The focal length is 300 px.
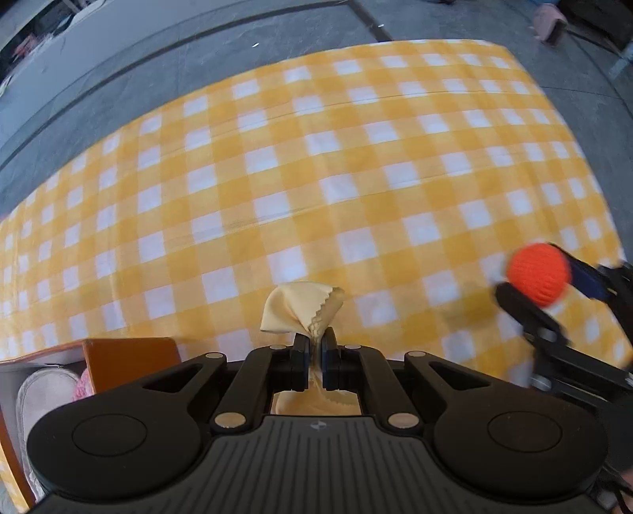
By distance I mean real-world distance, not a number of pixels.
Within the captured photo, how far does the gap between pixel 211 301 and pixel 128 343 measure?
0.264 ft

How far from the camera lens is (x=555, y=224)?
23.1 cm

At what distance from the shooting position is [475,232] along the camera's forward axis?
23.3cm

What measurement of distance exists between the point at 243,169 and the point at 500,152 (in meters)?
0.260

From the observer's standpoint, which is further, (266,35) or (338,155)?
(266,35)

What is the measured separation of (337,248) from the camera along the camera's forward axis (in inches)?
9.19

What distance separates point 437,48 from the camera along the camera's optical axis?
0.286 meters

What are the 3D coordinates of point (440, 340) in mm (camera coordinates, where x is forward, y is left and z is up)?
(216, -99, -60)

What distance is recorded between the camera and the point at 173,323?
0.746 ft

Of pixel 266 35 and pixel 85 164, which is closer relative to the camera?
pixel 85 164

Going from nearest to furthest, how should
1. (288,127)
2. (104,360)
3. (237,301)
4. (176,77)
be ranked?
(104,360)
(237,301)
(288,127)
(176,77)

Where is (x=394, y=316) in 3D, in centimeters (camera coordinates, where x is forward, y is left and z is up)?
(22.2, -6.0, -4.0)

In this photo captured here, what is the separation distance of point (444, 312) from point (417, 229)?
0.072 metres

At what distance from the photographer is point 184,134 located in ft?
0.870

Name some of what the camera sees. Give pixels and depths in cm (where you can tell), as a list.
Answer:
- orange box (131, 356): 16.2 cm
- pale yellow cloth (297, 306)
- checked tablecloth (316, 178): 24.7 cm

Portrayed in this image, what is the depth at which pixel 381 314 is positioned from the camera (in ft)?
0.729

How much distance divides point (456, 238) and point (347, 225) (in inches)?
3.77

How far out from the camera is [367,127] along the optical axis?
0.843 ft
